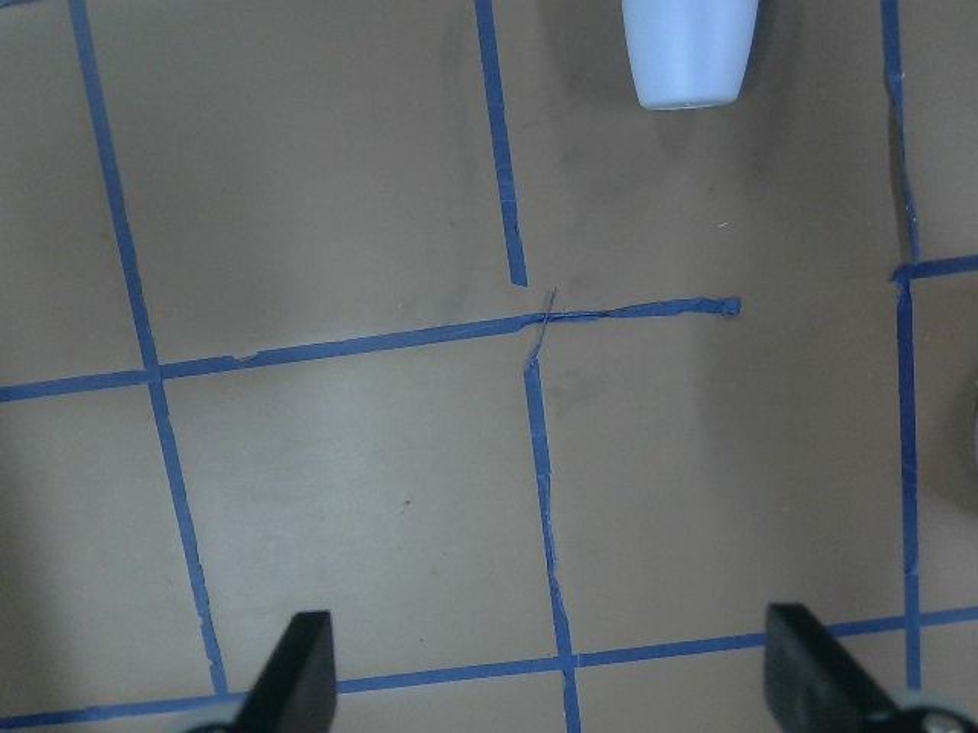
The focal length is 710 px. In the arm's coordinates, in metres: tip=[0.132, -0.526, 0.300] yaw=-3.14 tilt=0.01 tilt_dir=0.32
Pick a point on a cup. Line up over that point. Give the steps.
Cup: at (691, 48)
Spot straight below the gripper: (521, 407)
Offset right in the picture ≈ 0.089 m
Offset up in the picture ≈ 0.196 m
Picture right, in the arm's axes = (cos(yaw), sin(yaw)) = (cos(-3.14), sin(-3.14)) = (-1.000, -0.002)
Picture up, in the arm's axes = (-sin(yaw), cos(yaw)) = (0.002, -1.000)
Move = offset right × picture right + offset up × picture up = 0.089 × (-1.000, -0.002) + 0.196 × (0.002, -1.000) = (-0.089, -0.196) m
New position = tip + move = (0.132, -0.526) + (-0.089, -0.196) = (0.043, -0.722) m
Distance to move = √((-0.089)² + (-0.196)²) = 0.215 m
Lined up before moving (within 0.02 m)? 0.215 ≥ 0.02, so no
